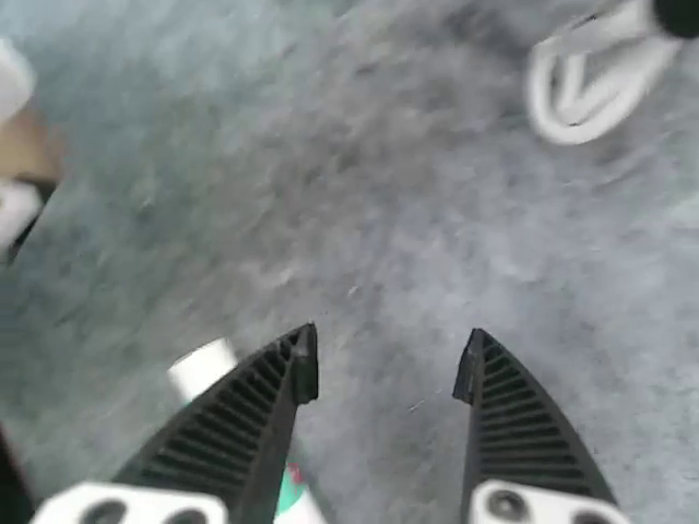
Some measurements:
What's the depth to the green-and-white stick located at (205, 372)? By my estimate, the green-and-white stick located at (205, 372) is 16.7 centimeters from the camera.
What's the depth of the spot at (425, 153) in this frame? By my estimate, the spot at (425, 153) is 18.6 centimeters from the camera.
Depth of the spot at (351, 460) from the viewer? From the lens, the spot at (351, 460) is about 18.3 centimeters away.
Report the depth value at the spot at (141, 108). The spot at (141, 108) is at a depth of 17.5 centimeters.
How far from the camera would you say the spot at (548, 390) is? The distance between the camera and the spot at (548, 390) comes out to 19.1 centimeters.
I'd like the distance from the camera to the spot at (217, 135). In camera coordinates, the spot at (217, 135) has a depth of 17.8 centimeters.
